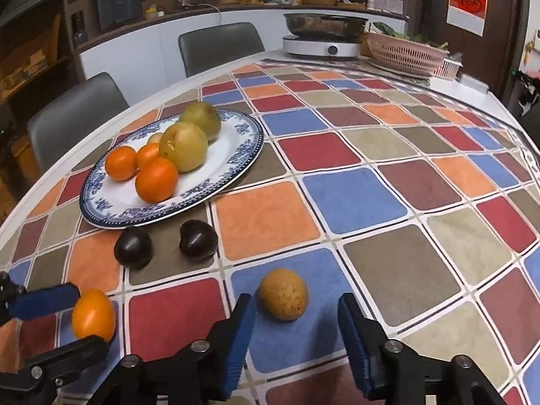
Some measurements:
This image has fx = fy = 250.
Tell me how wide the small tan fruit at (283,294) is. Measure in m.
0.03 metres

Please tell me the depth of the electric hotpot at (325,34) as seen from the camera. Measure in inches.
21 inches

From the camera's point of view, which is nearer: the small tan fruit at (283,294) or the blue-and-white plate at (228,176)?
The small tan fruit

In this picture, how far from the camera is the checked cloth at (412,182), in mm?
212 millimetres

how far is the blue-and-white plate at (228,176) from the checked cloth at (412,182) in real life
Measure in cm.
17 centimetres

